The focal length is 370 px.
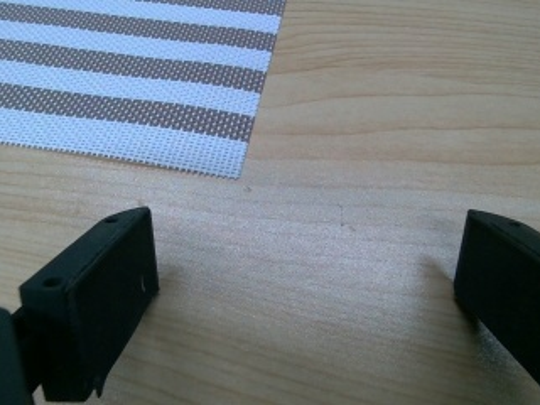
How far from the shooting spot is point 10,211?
0.113 m

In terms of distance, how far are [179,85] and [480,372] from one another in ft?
0.430

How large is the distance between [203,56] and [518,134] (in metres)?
0.120

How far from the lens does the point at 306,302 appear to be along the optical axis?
0.328ft

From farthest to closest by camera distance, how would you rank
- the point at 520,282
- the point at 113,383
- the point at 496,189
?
the point at 496,189
the point at 113,383
the point at 520,282

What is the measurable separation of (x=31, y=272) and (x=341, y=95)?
116mm

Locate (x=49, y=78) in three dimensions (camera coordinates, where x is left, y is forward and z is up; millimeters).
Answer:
(84, 139, 47)

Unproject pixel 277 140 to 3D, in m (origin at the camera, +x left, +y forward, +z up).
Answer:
(-0.003, 0.125, 0.021)

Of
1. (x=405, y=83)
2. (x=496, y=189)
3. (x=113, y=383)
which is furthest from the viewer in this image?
(x=405, y=83)

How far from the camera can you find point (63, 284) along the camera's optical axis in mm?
59

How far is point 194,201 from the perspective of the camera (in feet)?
0.376

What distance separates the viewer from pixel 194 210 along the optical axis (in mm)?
113

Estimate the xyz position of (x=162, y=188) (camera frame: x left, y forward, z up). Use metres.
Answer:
(0.034, 0.117, 0.005)

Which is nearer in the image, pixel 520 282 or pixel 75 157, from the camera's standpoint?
pixel 520 282

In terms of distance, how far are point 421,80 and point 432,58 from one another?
14 mm

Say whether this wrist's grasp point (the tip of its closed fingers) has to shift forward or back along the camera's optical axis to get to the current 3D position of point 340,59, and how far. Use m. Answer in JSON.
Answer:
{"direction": "forward", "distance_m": 0.032}

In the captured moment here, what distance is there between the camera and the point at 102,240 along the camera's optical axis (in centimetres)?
7.2

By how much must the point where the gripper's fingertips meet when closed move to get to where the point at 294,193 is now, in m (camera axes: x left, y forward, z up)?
(0.002, 0.004, 0.012)

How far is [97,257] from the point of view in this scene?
0.219ft

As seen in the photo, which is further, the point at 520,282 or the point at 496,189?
the point at 496,189

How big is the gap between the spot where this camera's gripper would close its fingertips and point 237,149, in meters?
0.036

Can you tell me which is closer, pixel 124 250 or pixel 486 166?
pixel 124 250

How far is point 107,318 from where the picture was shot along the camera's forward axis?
2.70 inches

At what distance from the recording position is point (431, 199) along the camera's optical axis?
115 millimetres

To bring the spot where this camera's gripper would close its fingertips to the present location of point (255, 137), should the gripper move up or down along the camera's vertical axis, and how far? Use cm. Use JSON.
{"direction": "up", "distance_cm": 3.1}

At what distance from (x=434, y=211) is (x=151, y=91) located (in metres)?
0.107

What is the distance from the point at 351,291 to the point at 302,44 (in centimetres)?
10.0
